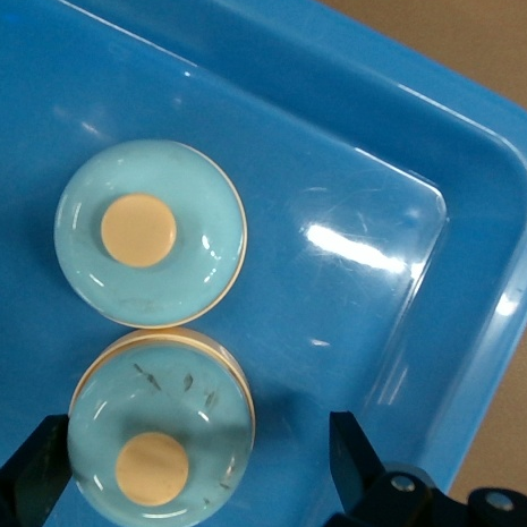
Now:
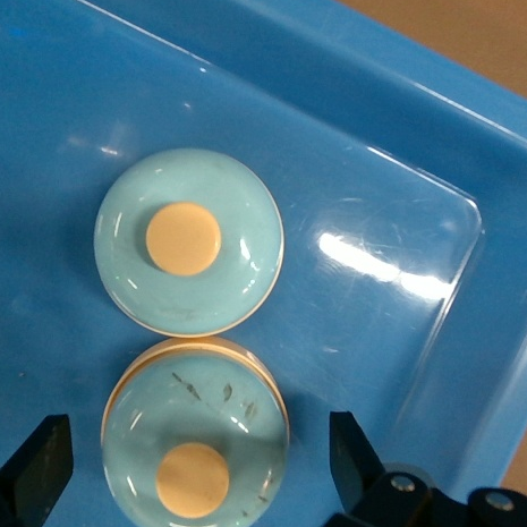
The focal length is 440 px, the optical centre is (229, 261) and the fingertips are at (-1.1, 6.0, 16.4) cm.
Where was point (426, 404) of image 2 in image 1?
[391, 390]
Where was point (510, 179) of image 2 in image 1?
[473, 169]
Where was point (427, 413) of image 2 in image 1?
[392, 398]
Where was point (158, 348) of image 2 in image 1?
[124, 339]
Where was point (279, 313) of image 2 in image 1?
[245, 303]
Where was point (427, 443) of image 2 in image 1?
[391, 428]
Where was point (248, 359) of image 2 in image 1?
[214, 349]
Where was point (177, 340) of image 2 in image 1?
[142, 331]
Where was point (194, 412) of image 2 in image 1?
[155, 402]
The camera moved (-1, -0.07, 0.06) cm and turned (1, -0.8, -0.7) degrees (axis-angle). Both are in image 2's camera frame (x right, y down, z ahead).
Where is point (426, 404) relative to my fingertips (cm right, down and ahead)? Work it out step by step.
In image 1: (391, 390)
Lens distortion: small
With the camera's turn undone = (391, 390) rotated by (-1, 0.8, 0.7) degrees = (397, 401)
Parallax in x = 397 - 426 = -29 px
Pixels from centre = 397 - 229 = 168 px
Depth = (focal length · move right - pixels from centre · move ahead) / parallax = (440 · (-1) - 168 · 0.06) / (-29) = (-440 - 10.08) / (-29) = -450.08 / (-29) = 15.5 cm
Right of the camera = (x - centre x) · depth / focal length = (426 - 229) · 15.5 / 440 = 6.9 cm
Down from the camera = (y - centre y) · depth / focal length = (404 - 261) · 15.5 / 440 = 5.0 cm
From the fingertips = (right, down, depth) - fingertips = (6.9, 5.0, 15.5) - (-1.1, 6.0, 16.4) = (8.0, -1.0, -0.9) cm
Between the fingers? no
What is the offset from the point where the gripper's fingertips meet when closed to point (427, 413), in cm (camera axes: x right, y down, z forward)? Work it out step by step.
In image 1: (392, 398)
Lens distortion: small
With the camera's turn undone = (392, 398) rotated by (-1, 0.8, 0.7) degrees = (398, 409)
Parallax in x = 398 - 427 = -29 px
Pixels from centre = 398 - 229 = 169 px
Depth = (focal length · move right - pixels from centre · move ahead) / parallax = (440 · (-1) - 169 · 0.06) / (-29) = (-440 - 10.14) / (-29) = -450.14 / (-29) = 15.5 cm
Right of the camera = (x - centre x) · depth / focal length = (427 - 229) · 15.5 / 440 = 7.0 cm
Down from the camera = (y - centre y) · depth / focal length = (413 - 261) · 15.5 / 440 = 5.4 cm
From the fingertips = (right, down, depth) - fingertips = (7.0, 5.4, 15.5) - (-1.1, 6.0, 16.4) = (8.1, -0.6, -0.9) cm
Between the fingers? no
